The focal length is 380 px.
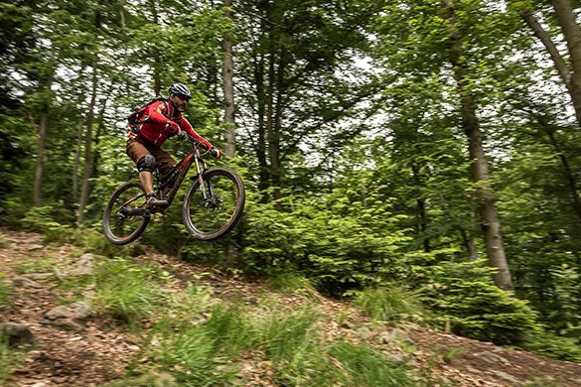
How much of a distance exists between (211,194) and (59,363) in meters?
2.57

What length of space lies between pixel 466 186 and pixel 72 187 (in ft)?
32.1

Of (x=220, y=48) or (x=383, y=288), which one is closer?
(x=383, y=288)

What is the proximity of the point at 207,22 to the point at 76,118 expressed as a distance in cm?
447

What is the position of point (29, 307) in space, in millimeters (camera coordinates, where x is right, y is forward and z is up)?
(-3002, 4427, -1306)

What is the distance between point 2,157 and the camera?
9.58 metres

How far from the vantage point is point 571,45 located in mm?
5709

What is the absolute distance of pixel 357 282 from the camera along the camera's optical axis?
7.81m

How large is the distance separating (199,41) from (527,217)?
9.39 metres

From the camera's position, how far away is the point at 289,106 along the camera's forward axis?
13589mm

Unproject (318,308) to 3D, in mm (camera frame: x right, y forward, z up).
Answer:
(462, 6368, -1901)

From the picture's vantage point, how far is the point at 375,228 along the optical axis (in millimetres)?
8117

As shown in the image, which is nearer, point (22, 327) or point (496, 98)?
point (22, 327)

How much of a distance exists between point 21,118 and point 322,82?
8.73m

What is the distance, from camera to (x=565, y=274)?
1165 cm

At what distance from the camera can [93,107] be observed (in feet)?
28.6

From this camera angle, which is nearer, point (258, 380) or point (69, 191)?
point (258, 380)

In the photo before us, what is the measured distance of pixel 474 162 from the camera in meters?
8.67

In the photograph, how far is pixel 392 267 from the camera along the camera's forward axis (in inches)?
298

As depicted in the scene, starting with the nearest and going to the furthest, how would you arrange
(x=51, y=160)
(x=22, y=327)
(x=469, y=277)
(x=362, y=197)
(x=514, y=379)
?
(x=22, y=327)
(x=514, y=379)
(x=469, y=277)
(x=362, y=197)
(x=51, y=160)

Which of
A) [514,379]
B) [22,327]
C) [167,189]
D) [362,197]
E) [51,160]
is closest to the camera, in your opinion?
[22,327]

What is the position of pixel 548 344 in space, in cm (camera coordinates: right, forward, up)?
(497, 738, -291)

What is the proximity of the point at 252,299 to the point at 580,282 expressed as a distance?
31.8 feet
